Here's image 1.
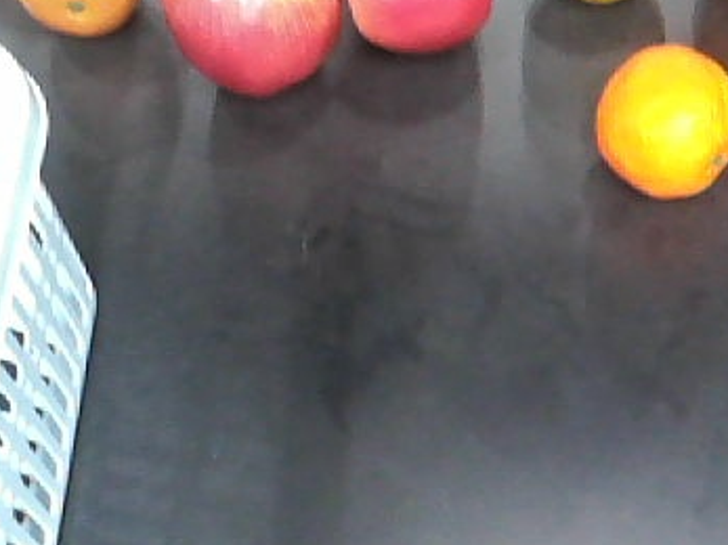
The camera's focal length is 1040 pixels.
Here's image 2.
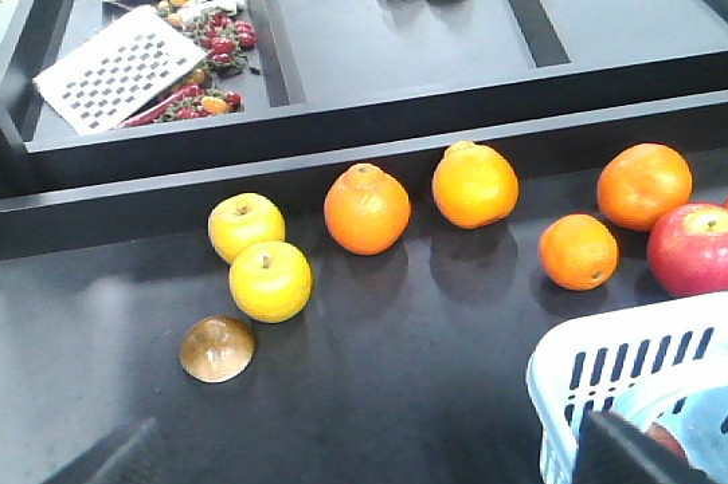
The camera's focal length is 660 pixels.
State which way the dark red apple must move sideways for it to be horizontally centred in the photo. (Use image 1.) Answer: Right
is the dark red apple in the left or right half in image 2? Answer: Right
